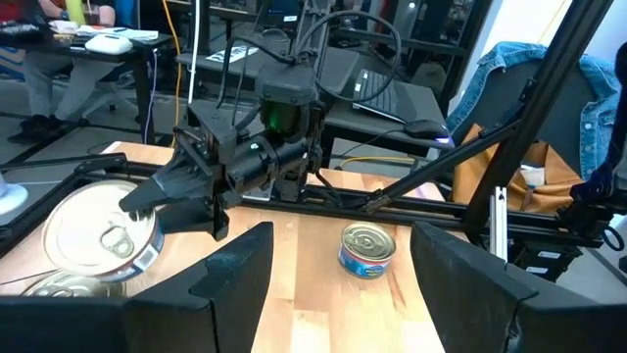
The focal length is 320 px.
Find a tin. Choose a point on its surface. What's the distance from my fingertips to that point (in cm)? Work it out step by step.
Where the fingertips would meet: pixel (345, 235), depth ≈ 11.0 cm
Tin: pixel (103, 245), depth ≈ 27.4 cm
Ahead = object depth - fingertip depth = 27.4 - 11.0 = 16.4 cm
Right of the fingertips ≈ -19.6 cm
Down from the fingertips ≈ 3.8 cm
Straight-line distance = √(ahead² + right² + down²) = √(16.4² + (-19.6)² + 3.8²) = 25.8 cm
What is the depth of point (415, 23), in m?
3.265
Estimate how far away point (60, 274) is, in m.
0.307
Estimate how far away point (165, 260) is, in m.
0.447
